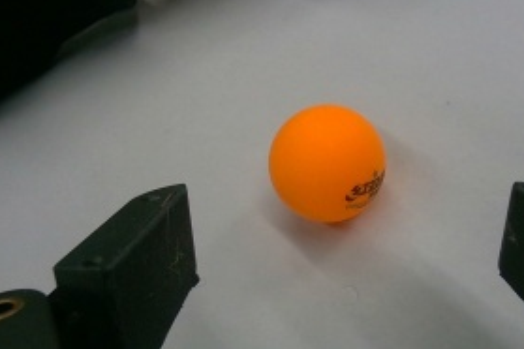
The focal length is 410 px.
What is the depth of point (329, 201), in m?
0.126
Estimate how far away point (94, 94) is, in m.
0.227
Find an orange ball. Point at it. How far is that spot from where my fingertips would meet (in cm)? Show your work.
Where the fingertips would meet: pixel (350, 239), depth ≈ 11.2 cm
Orange ball: pixel (325, 151), depth ≈ 12.3 cm
Ahead = object depth − fingertip depth = 12.3 − 11.2 = 1.1 cm
Right of the fingertips ≈ -0.7 cm
Down from the fingertips ≈ -2.6 cm
Total distance = √(ahead² + right² + down²) = √(1.1² + (-0.7)² + (-2.6)²) = 2.9 cm
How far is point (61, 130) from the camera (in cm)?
21.7
